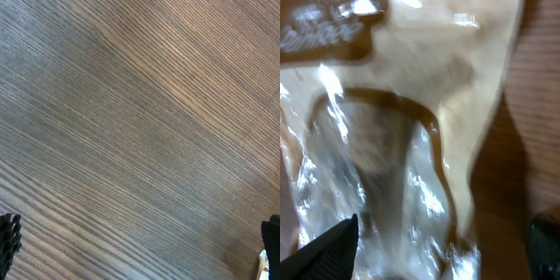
Compared with the jaws, the bag at (x=391, y=116) is off to the left.
The remaining forward travel before the fingers are even with the bag at (x=391, y=116) is 1.6 centimeters.
